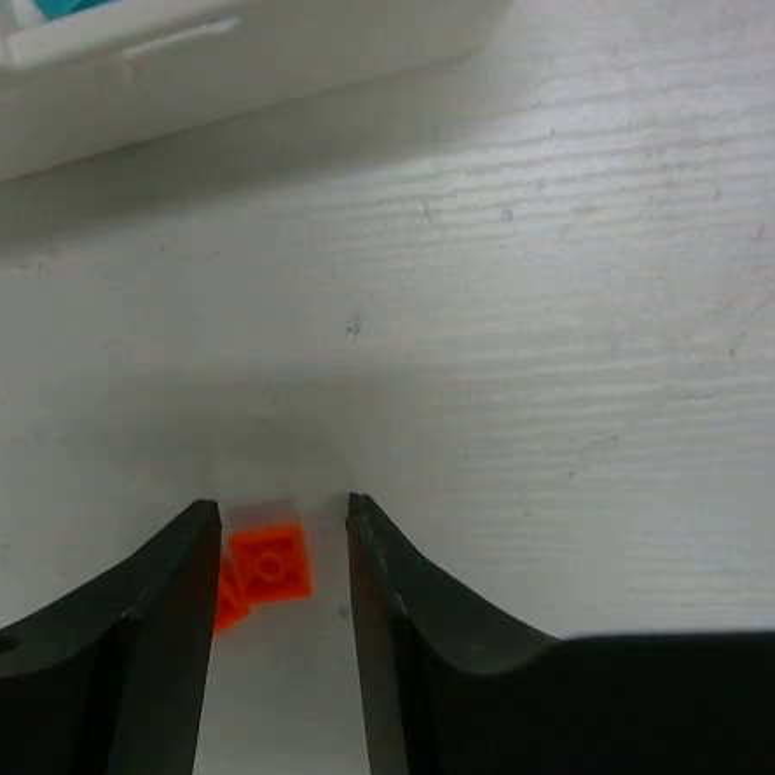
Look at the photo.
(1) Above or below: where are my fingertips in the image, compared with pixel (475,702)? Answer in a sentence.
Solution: In the image, the fingertips are above pixel (475,702).
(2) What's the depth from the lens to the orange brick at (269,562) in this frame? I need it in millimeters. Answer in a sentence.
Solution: The camera is separated from the orange brick at (269,562) by 153 mm.
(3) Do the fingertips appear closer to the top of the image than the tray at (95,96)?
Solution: No.
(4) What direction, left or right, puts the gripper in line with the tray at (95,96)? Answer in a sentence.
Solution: From the hand's current position, the tray at (95,96) is to the left.
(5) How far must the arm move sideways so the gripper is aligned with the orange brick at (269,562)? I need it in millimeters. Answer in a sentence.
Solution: Laterally, the orange brick at (269,562) lies away from the gripper tips by 3 mm to the left.
